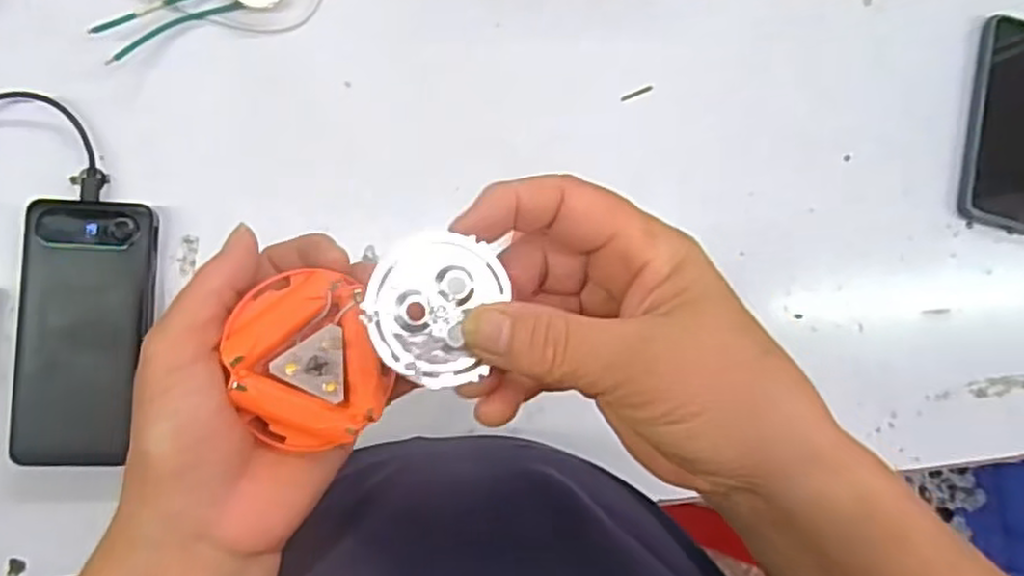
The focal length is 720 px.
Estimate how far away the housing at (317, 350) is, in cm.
25.8
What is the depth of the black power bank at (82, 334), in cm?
43.5
